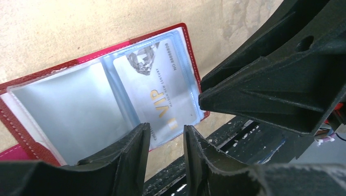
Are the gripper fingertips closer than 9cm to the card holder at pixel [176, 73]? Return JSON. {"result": true}
